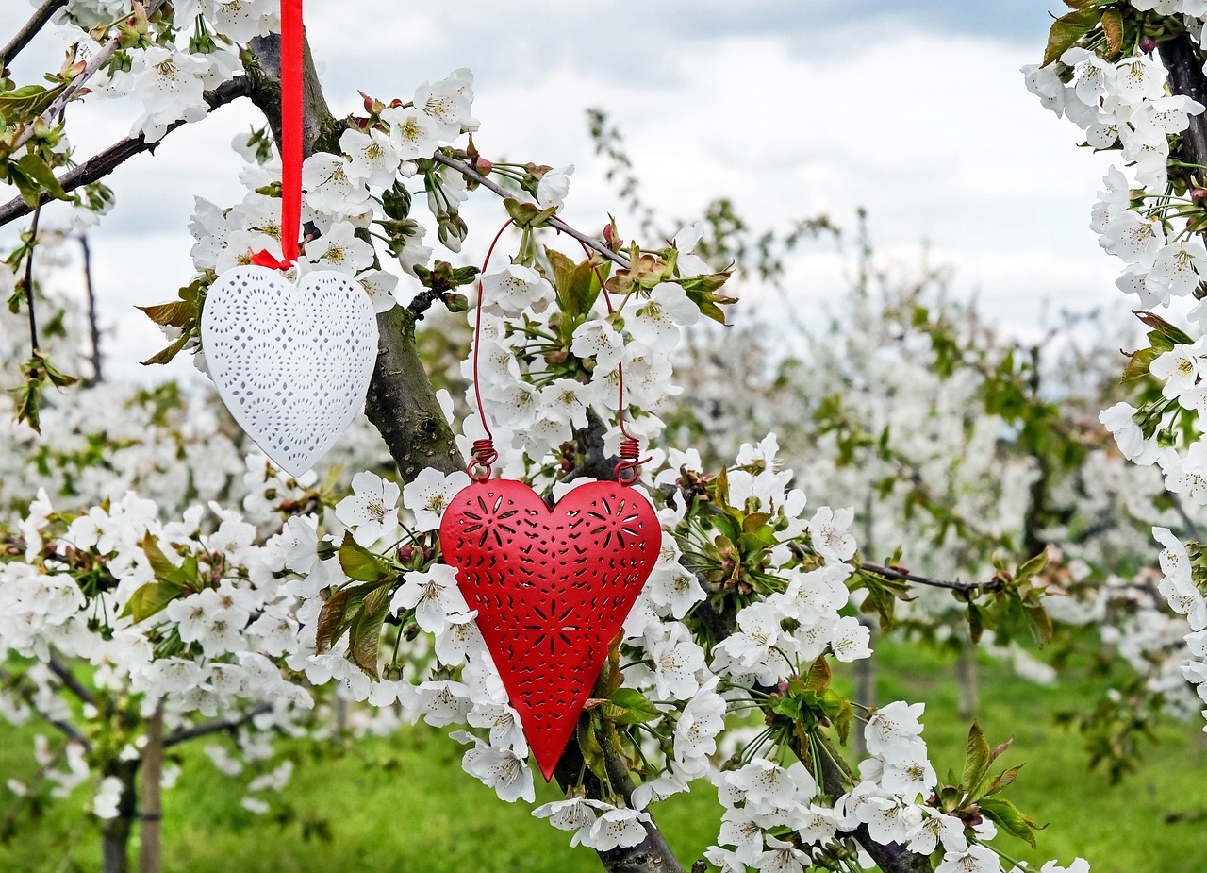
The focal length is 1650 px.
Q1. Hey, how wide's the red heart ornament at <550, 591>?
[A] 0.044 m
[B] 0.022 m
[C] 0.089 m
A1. [C]

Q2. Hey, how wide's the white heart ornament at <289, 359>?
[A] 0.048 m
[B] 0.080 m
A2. [B]

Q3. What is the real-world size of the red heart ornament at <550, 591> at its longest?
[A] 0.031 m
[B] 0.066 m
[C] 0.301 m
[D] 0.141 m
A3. [D]

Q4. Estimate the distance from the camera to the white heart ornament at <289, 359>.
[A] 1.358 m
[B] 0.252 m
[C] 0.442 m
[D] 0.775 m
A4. [D]

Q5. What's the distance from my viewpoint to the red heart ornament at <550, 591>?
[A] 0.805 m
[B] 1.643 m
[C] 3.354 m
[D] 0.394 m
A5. [A]

